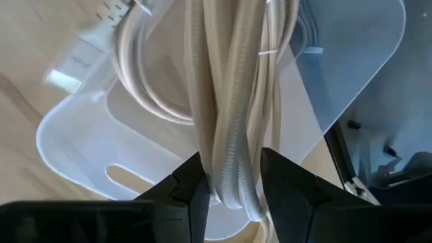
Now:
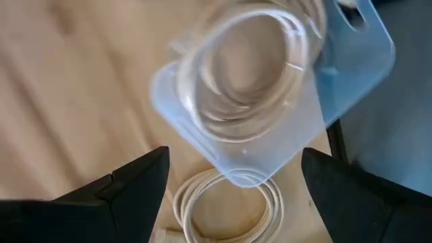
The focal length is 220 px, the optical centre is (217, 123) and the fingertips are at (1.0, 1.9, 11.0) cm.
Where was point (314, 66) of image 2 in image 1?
[292, 45]
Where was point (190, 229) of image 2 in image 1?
out of view
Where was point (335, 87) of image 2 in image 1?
[325, 74]
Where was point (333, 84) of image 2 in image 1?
[322, 69]
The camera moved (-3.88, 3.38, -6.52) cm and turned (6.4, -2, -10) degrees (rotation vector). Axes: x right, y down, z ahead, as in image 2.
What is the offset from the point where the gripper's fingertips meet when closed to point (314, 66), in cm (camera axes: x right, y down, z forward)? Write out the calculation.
Same point in image 1: (292, 45)
Lens distortion: small
Without the rotation = (292, 45) rotated by (-6.4, 2, 10) degrees = (308, 85)
Disparity in y = 85 − 66 = 19 px
Pixels from centre = 85 − 123 = -38 px
Depth = (focal length × move down − pixels from centre × move ahead) ÷ disparity = (220 × 3.38 − (-38) × (-6.52)) ÷ 19 = (743.6 − 247.76) ÷ 19 = 495.84 ÷ 19 = 26.1 cm
Right of the camera ≈ 11.7 cm
Down from the camera ≈ -6.8 cm
From the fingertips = (right, down, depth) − fingertips = (11.7, -6.8, 26.1) − (1.0, 1.9, 11.0) = (10.7, -8.7, 15.1) cm
Between the fingers? no
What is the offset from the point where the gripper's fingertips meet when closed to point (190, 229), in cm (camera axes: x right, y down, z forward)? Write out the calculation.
Same point in image 1: out of view, so can't triangulate
Estimated depth ≈ 29.5 cm
Right of the camera ≈ -3.7 cm
Down from the camera ≈ 14.4 cm
From the fingertips = (right, down, depth) − fingertips = (-3.7, 14.4, 29.5) − (1.0, 1.9, 11.0) = (-4.7, 12.5, 18.5) cm
Between the fingers? no
